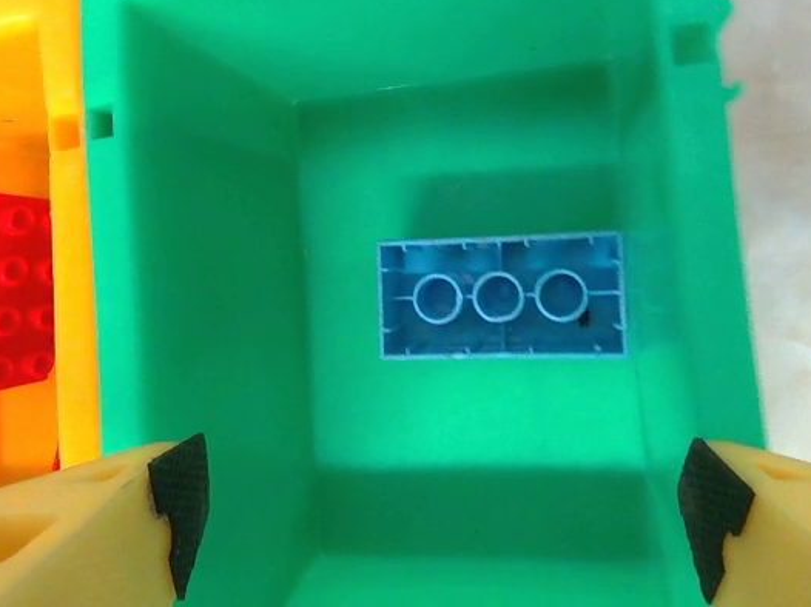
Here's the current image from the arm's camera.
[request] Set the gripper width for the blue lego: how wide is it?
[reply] 3.0 cm.
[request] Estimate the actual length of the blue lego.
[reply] 6.3 cm.
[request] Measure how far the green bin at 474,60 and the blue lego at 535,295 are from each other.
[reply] 6.8 cm.
